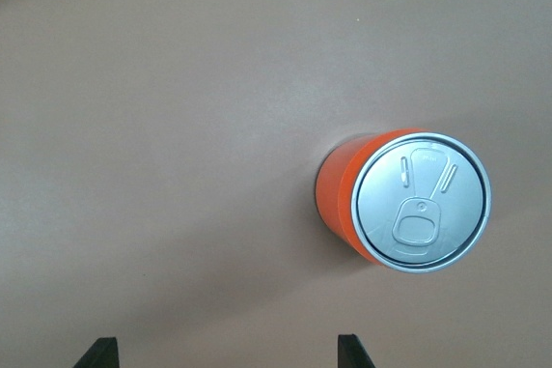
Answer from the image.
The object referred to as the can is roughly 0.239 m long.
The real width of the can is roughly 0.162 m.
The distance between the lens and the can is 0.433 m.
